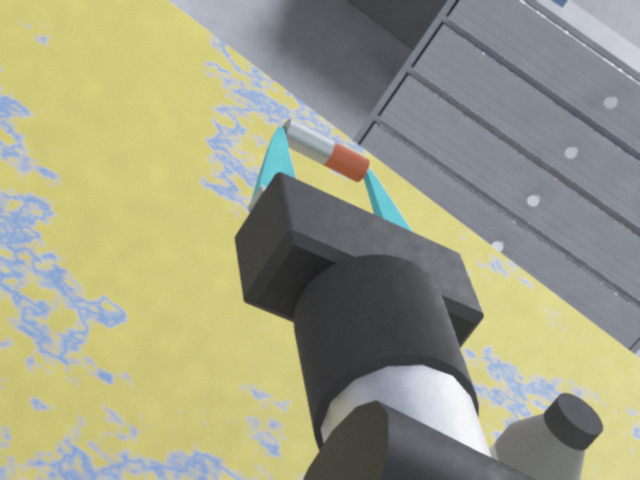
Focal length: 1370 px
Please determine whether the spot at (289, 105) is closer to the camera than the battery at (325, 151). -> no
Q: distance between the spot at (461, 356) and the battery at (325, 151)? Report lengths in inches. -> A string stretched from the spot at (461, 356) to the battery at (325, 151) would measure 7.9 in.
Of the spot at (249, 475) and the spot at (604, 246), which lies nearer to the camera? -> Between the spot at (604, 246) and the spot at (249, 475), the nearer to the camera turns out to be the spot at (249, 475).
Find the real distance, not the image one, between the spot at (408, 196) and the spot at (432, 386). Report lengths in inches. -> The Euclidean distance from the spot at (408, 196) to the spot at (432, 386) measures 23.1 in.
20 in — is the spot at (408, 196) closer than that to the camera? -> no
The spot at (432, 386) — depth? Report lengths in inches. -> The spot at (432, 386) has a depth from the camera of 20.5 in.
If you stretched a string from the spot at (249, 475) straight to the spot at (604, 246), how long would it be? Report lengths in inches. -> The straight-line distance between the spot at (249, 475) and the spot at (604, 246) is 86.0 in.
